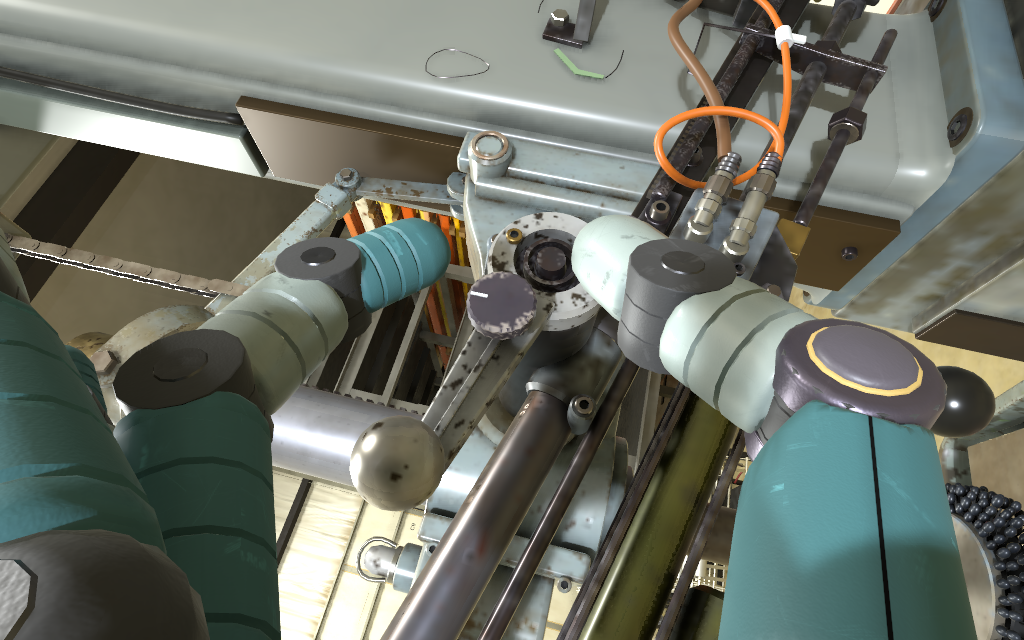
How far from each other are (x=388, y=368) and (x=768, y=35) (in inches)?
206.10

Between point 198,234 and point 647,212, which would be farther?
point 198,234

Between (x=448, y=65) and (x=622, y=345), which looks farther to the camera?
(x=448, y=65)

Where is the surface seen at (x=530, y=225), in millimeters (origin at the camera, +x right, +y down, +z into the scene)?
(9, -48, 278)

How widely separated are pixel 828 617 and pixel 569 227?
0.711 feet

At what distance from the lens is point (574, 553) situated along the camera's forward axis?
38.7cm

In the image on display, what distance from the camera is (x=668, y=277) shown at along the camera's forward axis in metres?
0.158

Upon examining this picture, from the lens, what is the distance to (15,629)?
47 millimetres

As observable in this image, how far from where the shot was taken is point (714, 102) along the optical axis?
0.351 m

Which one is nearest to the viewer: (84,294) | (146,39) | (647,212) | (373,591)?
(647,212)

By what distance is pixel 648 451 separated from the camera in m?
0.321

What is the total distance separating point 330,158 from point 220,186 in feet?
26.215

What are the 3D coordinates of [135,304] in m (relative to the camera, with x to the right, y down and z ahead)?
(-4.424, -0.182, 6.490)

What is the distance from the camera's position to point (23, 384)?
0.244ft

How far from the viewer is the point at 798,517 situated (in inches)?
3.81

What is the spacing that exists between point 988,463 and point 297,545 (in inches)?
325.89

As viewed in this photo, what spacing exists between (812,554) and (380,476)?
0.126 metres

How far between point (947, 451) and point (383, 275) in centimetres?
100.2

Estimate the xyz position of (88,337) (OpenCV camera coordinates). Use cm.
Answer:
(-38.1, 1.6, 49.7)

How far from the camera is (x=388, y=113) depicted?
568mm

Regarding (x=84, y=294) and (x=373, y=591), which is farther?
(x=373, y=591)

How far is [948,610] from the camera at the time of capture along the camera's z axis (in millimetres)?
83

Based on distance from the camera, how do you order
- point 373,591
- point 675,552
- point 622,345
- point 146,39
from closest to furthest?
point 622,345, point 675,552, point 146,39, point 373,591
